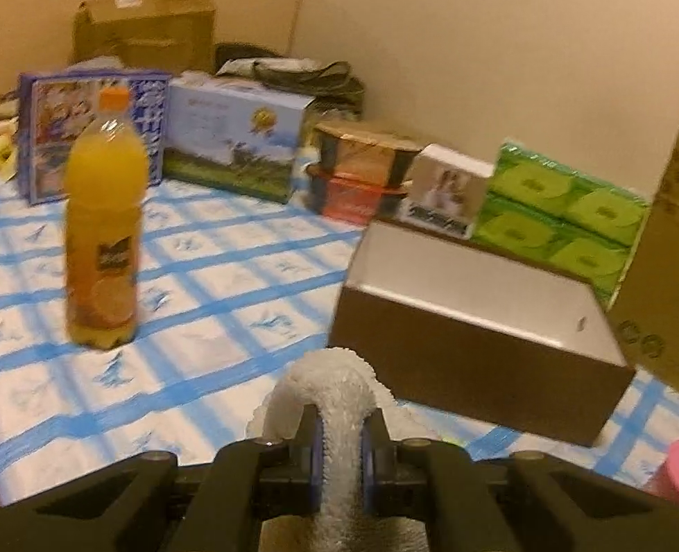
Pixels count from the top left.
| dist the surface at (186, 424) to the surface at (673, 488) | 43.3 centimetres |
| the surface at (186, 424) range from camera | 46.1 centimetres |
| depth separation the surface at (349, 175) to the surface at (511, 121) | 43.4 centimetres |
| sensor-to-surface at (326, 35) distance | 181.7 centimetres |
